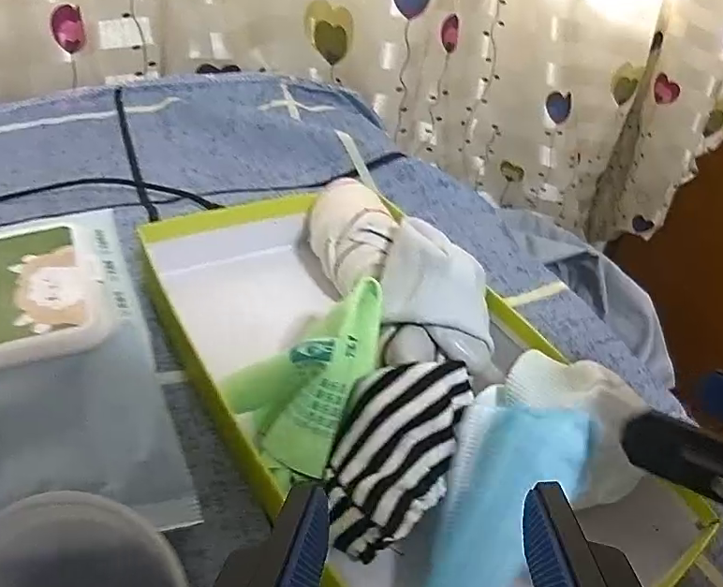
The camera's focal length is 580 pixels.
<question>Which is farther away in this picture, the spot at pixel 181,235 or the spot at pixel 35,64?</question>
<answer>the spot at pixel 35,64</answer>
<question>How far into the scene is the spot at pixel 288,7, counting from the camera (millimeters)?</question>
<answer>558 millimeters</answer>
<question>How much greater is the camera distance to the spot at pixel 469,243 than to the spot at pixel 258,561 (millimeters)?</question>
<answer>301 millimeters</answer>
<question>Which one is closer up, the spot at pixel 318,294 or the spot at pixel 273,554?</question>
<answer>the spot at pixel 273,554</answer>
<question>Give the 3D distance separating the spot at pixel 273,554 and the spot at pixel 469,243. Answer in millimeters.</question>
<answer>322 millimeters</answer>
<question>Any idea how far the spot at pixel 288,7 is from the spot at pixel 258,561 (millimeters)?</question>
<answer>589 millimeters</answer>
